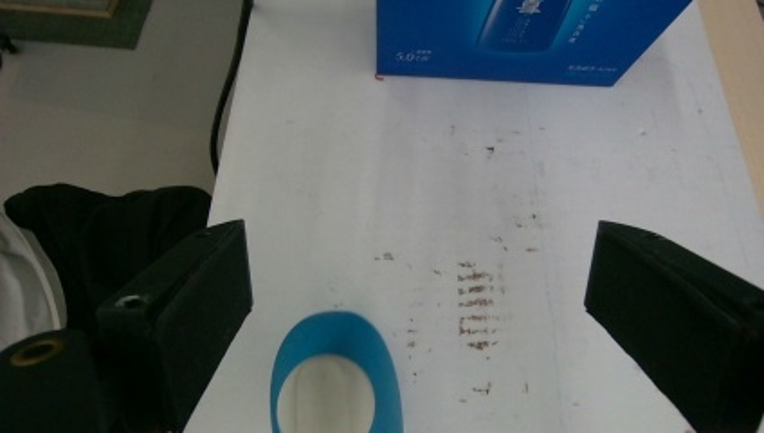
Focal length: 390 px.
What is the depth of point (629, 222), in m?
0.353
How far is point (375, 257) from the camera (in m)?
0.341
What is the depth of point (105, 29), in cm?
124.2
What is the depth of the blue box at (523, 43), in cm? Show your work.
Actual span ≈ 24.4 cm
Edges: (377, 43), (651, 43)
Span in pixels = 651 − 377 = 274 px
Depth = focal length × actual span / span in pixels = 390 × 24.4 / 274 = 34.7 cm
